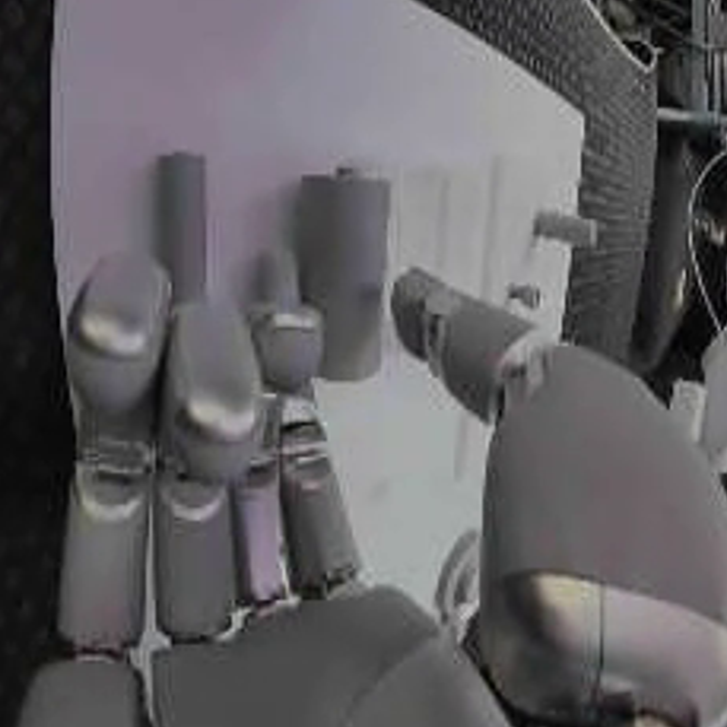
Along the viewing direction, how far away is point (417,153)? 19.5cm.
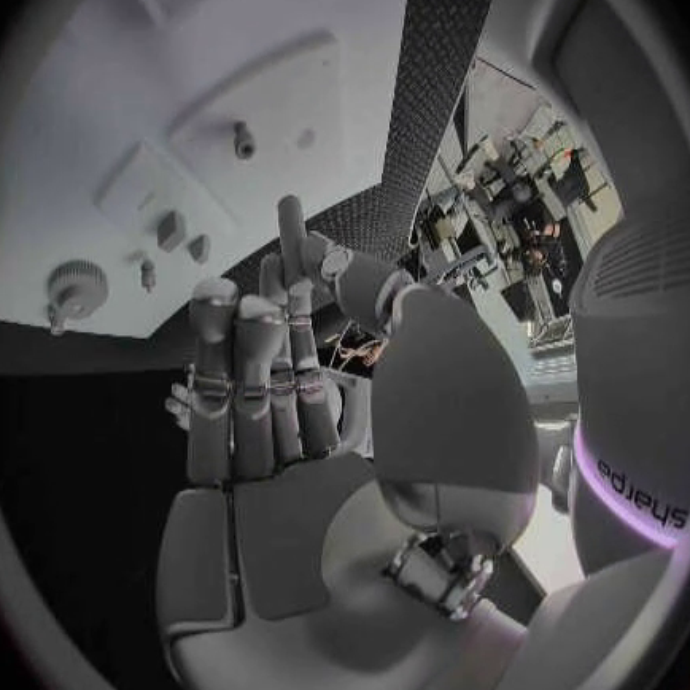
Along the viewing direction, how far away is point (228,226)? 17.7cm.
